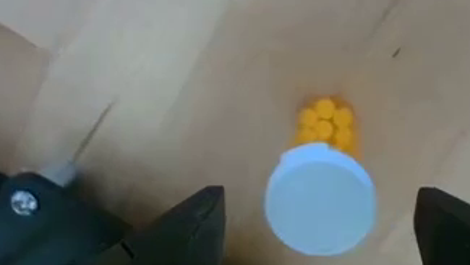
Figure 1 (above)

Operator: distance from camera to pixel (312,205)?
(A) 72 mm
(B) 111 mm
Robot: (B) 111 mm
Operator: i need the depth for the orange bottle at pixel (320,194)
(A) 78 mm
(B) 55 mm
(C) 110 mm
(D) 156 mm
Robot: (C) 110 mm
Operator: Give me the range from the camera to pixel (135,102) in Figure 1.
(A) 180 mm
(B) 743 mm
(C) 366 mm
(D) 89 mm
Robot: (A) 180 mm
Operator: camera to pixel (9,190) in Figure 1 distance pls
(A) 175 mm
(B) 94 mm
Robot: (A) 175 mm
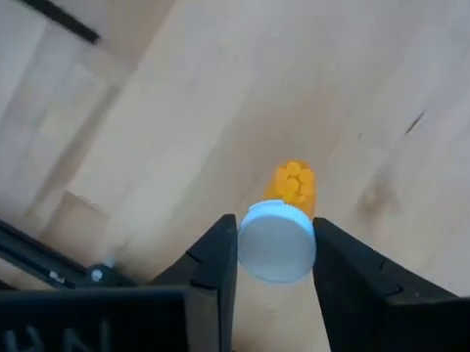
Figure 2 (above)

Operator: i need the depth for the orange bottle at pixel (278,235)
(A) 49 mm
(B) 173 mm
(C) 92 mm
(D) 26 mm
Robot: (C) 92 mm
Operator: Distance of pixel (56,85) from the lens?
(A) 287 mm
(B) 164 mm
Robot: (A) 287 mm
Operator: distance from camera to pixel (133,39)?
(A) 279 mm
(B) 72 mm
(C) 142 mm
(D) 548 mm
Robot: (A) 279 mm
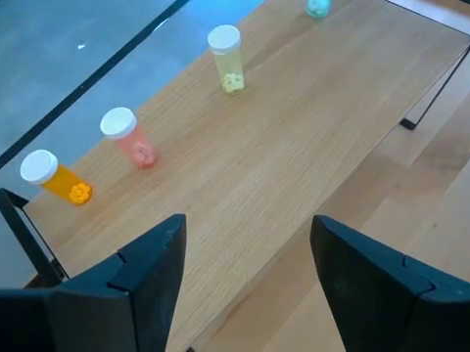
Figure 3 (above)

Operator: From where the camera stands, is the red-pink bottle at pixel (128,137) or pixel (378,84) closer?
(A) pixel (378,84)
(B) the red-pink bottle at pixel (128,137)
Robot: (B) the red-pink bottle at pixel (128,137)
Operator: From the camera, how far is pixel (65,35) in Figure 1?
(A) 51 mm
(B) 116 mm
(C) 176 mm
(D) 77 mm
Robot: (C) 176 mm
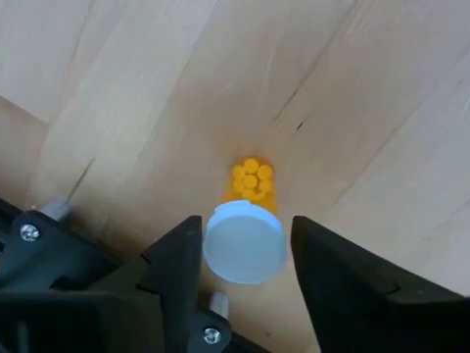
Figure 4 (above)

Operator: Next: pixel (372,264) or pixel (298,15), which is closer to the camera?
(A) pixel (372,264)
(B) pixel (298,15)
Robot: (A) pixel (372,264)
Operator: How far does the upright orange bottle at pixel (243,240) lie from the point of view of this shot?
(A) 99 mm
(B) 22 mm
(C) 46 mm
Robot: (A) 99 mm
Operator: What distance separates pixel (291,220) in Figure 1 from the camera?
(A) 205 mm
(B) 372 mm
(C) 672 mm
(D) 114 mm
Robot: (D) 114 mm
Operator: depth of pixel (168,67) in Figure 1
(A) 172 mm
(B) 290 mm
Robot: (A) 172 mm
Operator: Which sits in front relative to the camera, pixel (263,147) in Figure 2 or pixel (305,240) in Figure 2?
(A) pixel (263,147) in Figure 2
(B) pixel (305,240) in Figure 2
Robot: (B) pixel (305,240) in Figure 2
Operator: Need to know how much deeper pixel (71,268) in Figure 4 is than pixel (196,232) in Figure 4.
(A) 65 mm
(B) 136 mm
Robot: (A) 65 mm
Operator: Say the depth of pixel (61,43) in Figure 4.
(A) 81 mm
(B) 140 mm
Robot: (B) 140 mm
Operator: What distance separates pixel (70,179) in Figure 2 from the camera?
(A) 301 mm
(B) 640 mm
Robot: (A) 301 mm
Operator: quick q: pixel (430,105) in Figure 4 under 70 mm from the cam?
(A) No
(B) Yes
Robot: (A) No
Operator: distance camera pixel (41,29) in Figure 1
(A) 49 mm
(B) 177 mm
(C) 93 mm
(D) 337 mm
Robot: (B) 177 mm
